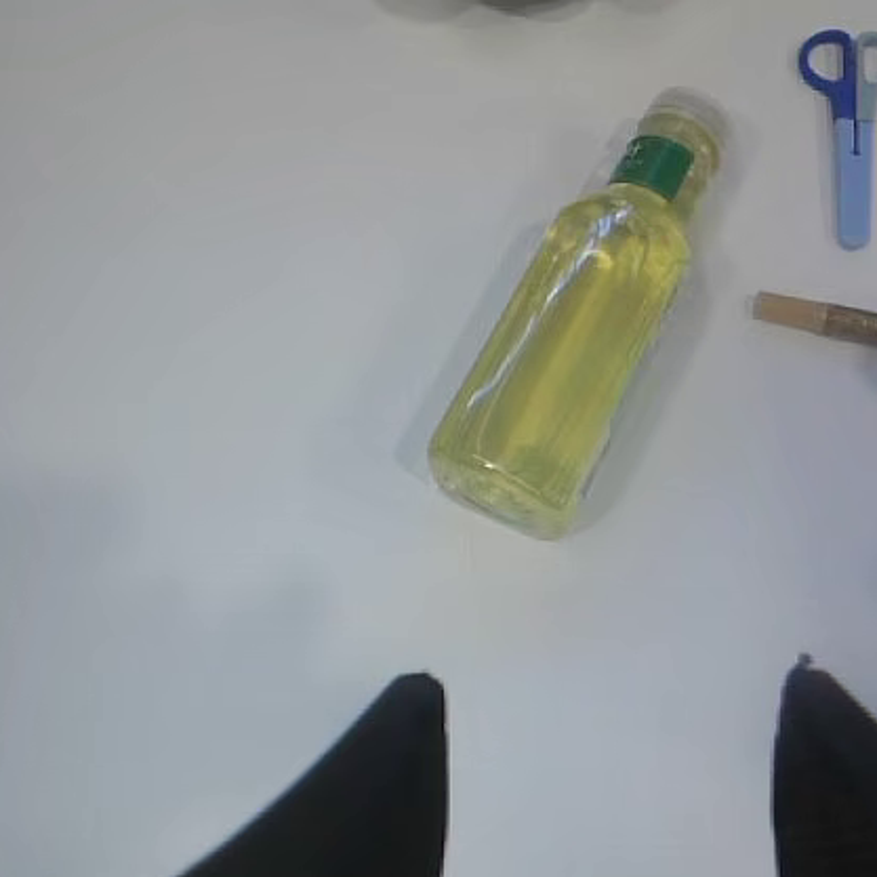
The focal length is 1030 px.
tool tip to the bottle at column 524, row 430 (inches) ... 10.7
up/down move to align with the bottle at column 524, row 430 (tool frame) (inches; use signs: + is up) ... -2.0
